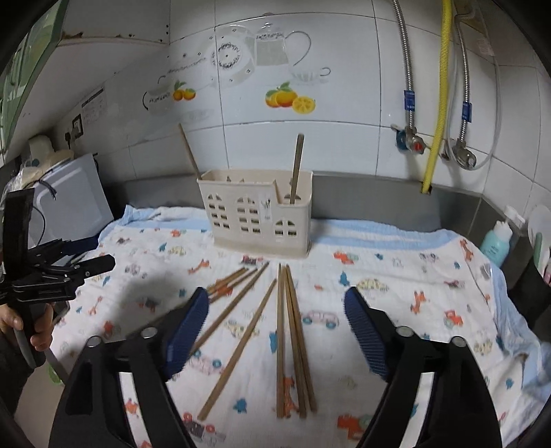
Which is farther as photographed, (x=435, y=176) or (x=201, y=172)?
(x=201, y=172)

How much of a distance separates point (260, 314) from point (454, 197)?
0.48 metres

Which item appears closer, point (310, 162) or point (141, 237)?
point (310, 162)

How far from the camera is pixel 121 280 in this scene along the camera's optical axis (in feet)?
1.12

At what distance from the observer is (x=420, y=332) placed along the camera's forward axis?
0.730 feet

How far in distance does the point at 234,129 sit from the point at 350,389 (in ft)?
1.63

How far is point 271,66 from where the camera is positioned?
1.053 ft

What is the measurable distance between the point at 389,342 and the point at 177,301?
0.32m

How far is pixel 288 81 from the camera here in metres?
0.34

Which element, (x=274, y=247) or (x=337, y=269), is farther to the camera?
(x=274, y=247)

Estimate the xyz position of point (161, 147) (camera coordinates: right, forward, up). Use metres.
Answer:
(-0.300, 0.469, 0.229)

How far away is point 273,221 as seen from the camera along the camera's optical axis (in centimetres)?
34.3

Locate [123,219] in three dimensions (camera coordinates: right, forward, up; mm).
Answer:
(-479, 545, 48)

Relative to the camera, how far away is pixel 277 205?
322 mm

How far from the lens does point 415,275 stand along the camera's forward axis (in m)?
0.31

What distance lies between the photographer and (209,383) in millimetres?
199

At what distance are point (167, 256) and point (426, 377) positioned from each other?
49.3cm
